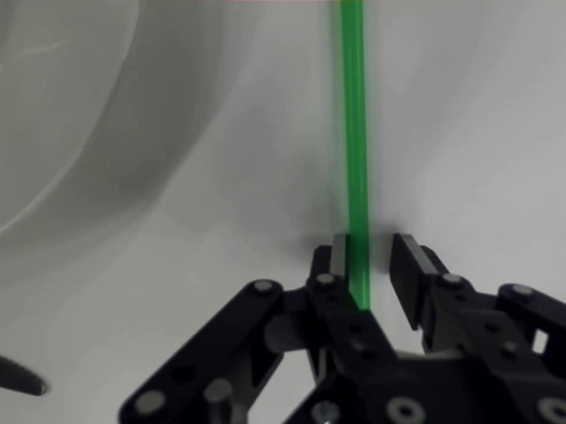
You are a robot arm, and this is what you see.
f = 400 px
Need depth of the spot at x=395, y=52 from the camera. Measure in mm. 147 mm.
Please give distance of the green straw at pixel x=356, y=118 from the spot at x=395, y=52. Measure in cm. 2.8 cm.
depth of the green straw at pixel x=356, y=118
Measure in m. 0.148 m.
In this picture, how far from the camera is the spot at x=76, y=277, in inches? 6.6 in.
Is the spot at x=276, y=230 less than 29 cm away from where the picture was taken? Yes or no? Yes.
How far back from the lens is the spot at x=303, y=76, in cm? 14.8 cm.
